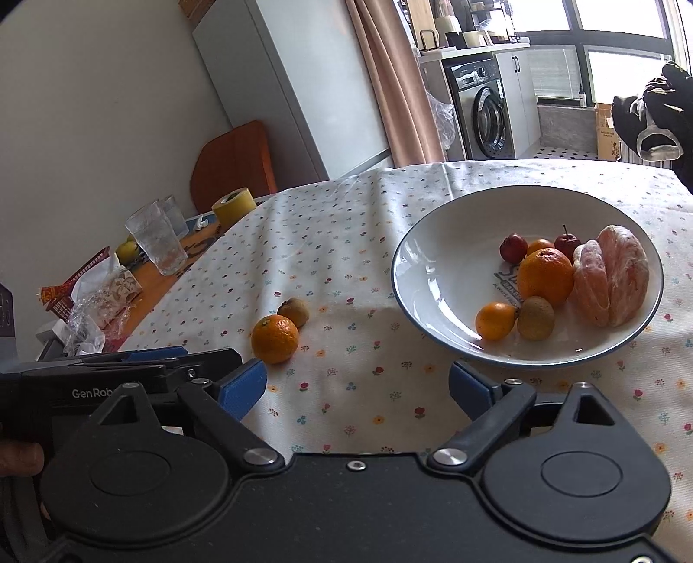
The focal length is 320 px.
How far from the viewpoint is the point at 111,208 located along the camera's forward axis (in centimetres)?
100.0

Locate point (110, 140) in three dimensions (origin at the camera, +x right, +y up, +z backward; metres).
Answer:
(-0.988, 0.584, -0.916)

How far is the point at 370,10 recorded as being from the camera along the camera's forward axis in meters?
0.88

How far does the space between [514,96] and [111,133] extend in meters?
2.34

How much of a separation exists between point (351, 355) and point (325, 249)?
167mm

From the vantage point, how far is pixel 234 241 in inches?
19.06

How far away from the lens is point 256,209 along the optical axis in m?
0.56

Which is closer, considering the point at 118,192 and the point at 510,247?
the point at 510,247

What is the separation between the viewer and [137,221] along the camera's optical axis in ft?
1.46

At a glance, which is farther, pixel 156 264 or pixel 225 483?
pixel 156 264

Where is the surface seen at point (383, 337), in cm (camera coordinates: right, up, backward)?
(2.0, -3.9, -24.0)

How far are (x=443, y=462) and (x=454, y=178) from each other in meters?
0.42

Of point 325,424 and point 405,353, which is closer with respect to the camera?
point 325,424

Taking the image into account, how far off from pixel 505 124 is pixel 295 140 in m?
1.44

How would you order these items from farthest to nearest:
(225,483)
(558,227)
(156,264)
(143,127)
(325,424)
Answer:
(143,127) > (156,264) > (558,227) > (325,424) > (225,483)

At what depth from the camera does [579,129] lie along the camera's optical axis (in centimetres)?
186.5

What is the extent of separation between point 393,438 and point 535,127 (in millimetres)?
2702

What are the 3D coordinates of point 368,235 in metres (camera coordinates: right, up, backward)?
(0.014, 0.057, -0.367)

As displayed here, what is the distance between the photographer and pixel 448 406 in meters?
0.18

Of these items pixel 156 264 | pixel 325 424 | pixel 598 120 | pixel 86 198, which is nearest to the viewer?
pixel 325 424

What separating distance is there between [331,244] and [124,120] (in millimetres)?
1236

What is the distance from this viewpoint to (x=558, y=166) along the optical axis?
367mm

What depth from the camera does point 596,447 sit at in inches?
1.91
